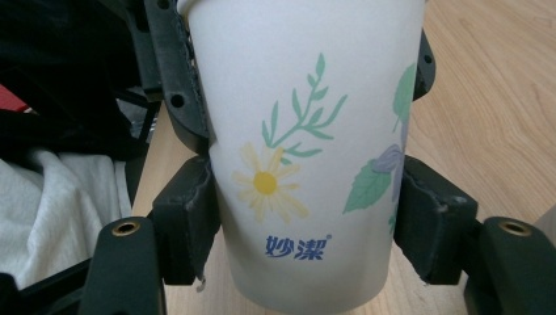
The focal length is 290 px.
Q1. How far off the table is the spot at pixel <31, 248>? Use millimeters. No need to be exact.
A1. 36 millimetres

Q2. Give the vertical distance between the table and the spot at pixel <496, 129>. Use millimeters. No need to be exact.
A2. 0 millimetres

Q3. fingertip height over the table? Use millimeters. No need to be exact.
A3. 96 millimetres

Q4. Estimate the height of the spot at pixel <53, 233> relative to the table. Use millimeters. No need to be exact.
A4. 28 millimetres

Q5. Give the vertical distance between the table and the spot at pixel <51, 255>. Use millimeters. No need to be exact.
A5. 25 millimetres

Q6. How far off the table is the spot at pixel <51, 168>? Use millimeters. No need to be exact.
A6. 28 millimetres

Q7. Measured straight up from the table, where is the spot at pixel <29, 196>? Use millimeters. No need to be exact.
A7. 36 millimetres

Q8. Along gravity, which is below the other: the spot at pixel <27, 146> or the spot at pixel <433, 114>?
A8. the spot at pixel <433, 114>

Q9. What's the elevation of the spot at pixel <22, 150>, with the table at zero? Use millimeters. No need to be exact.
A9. 25 millimetres

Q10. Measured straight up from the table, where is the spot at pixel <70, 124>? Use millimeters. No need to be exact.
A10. 18 millimetres

